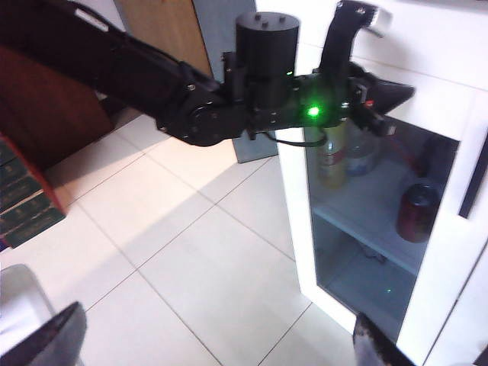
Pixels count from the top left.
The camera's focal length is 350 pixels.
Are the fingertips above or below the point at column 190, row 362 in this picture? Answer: In the picture, the fingertips are above the point at column 190, row 362.
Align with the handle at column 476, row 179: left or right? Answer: Right, as far as I can tell.
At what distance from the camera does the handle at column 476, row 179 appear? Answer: The handle at column 476, row 179 sits about 41.6 cm away.
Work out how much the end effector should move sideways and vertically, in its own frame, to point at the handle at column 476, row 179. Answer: Go 27.6 cm right and 13.3 cm down.
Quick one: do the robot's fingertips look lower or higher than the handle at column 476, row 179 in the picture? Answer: In the picture, the robot's fingertips appear lower than the handle at column 476, row 179.
